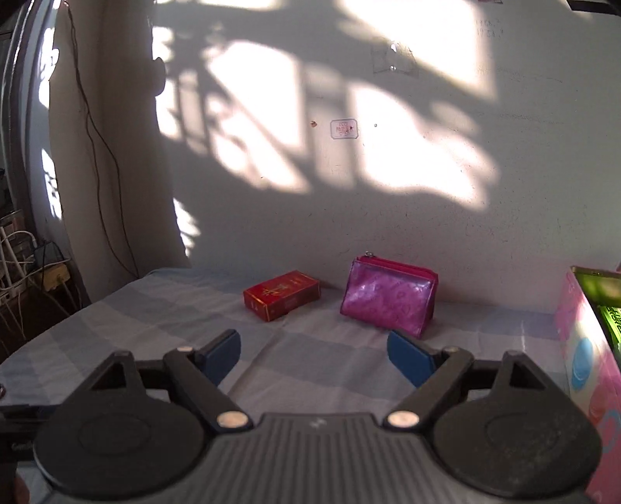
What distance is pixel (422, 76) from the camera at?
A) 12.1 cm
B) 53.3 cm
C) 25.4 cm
C)
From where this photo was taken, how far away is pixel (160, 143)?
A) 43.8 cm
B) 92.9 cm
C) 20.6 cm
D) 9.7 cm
A)
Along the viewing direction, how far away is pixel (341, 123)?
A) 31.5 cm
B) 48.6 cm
A)
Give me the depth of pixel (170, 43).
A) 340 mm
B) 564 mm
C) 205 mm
A)
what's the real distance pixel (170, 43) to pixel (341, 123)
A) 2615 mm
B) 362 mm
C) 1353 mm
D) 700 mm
B)
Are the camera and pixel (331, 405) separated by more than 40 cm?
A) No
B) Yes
A)
